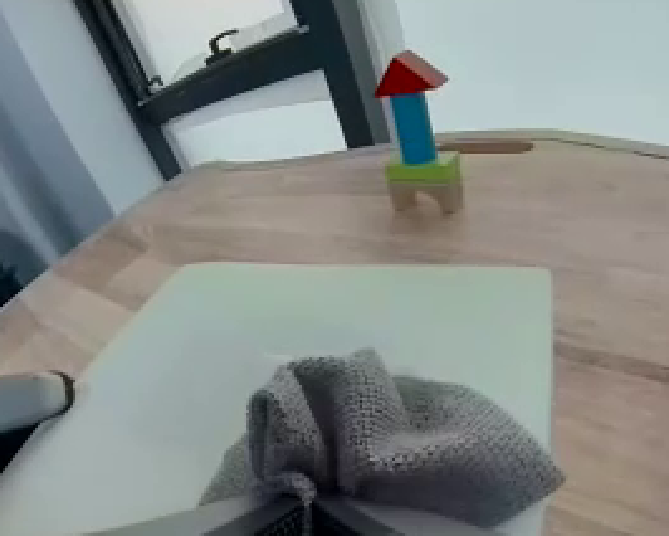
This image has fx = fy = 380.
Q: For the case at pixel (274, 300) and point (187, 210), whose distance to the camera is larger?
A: I don't see any case in this image.
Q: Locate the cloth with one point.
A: (378, 436)
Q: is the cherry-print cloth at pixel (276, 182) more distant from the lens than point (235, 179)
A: I can't tell, because I don't see any cherry-print cloth.
